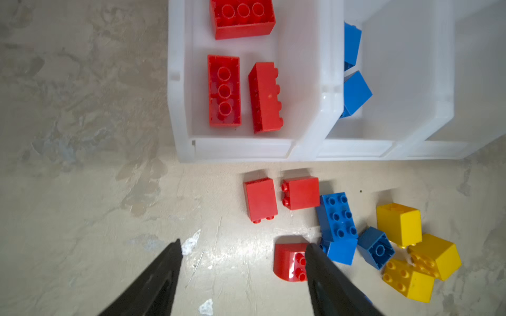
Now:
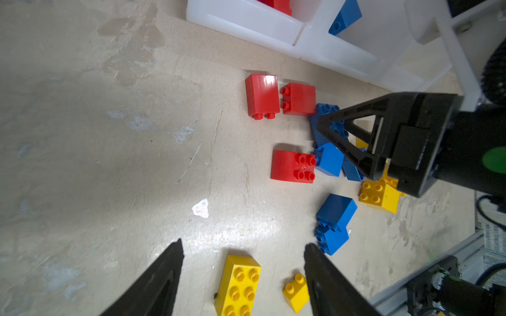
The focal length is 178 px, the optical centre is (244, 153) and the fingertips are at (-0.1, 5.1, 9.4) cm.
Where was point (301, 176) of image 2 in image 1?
[302, 276]
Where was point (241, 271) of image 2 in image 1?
out of view
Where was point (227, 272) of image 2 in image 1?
out of view
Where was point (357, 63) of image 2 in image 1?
[366, 151]
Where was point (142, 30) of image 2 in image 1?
[149, 166]
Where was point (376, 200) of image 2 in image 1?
[400, 288]
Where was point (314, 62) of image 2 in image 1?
[314, 161]
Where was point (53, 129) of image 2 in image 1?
[89, 262]
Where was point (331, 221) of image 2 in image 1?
out of view
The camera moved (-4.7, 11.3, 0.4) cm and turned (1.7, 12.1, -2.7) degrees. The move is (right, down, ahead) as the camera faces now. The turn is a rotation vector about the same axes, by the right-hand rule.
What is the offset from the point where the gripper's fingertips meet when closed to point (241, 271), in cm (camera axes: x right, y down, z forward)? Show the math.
In image 1: out of view, so can't triangulate
Depth: about 16.8 cm
Right of the camera: about -0.3 cm
Down from the camera: about 10.5 cm
Offset = (right, down, depth) - fingertips = (-0.3, 10.5, 16.8) - (-0.1, 5.1, 9.4) = (-0.2, 5.4, 7.4) cm
If I closed now, would that point be between the fingertips? no
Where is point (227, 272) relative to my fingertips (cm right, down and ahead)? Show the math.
In image 1: out of view, so can't triangulate
Depth: about 17.4 cm
Right of the camera: about -1.7 cm
Down from the camera: about 10.9 cm
Offset = (right, down, depth) - fingertips = (-1.7, 10.9, 17.4) - (-0.1, 5.1, 9.4) = (-1.6, 5.8, 8.0) cm
If I closed now, would that point be between the fingertips? no
